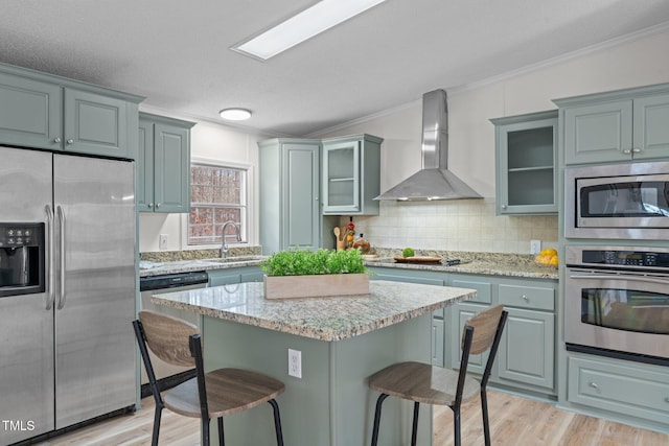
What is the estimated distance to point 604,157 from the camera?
9.95ft

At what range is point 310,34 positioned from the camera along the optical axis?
3115mm

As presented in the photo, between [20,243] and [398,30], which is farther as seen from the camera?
[398,30]

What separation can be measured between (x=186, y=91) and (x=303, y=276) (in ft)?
7.77

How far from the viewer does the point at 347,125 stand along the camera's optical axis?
5.21 meters

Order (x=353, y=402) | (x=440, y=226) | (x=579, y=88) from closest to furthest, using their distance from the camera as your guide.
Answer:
1. (x=353, y=402)
2. (x=579, y=88)
3. (x=440, y=226)

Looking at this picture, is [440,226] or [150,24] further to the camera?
[440,226]

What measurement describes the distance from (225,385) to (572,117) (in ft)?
9.19

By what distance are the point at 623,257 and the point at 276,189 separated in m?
3.16

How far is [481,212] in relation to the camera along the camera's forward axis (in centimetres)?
430

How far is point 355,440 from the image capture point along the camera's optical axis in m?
1.88

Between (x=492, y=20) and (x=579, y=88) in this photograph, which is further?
(x=579, y=88)

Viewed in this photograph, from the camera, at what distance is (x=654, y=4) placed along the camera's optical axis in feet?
10.1

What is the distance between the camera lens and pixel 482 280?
11.8 ft

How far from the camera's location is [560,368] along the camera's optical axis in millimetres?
3197

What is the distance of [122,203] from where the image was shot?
9.77ft

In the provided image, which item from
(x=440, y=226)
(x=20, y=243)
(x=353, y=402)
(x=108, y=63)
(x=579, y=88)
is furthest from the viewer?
(x=440, y=226)

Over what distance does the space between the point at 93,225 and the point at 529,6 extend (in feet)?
10.2

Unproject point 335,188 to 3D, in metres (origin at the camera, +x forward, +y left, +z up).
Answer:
(4.94, -0.01, 0.37)

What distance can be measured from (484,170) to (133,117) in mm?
2983

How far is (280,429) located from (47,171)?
1.99m

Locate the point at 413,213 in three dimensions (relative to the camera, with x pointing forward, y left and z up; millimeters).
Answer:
(4766, -816, 97)

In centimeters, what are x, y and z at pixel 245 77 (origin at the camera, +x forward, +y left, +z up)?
(365, 71, 115)
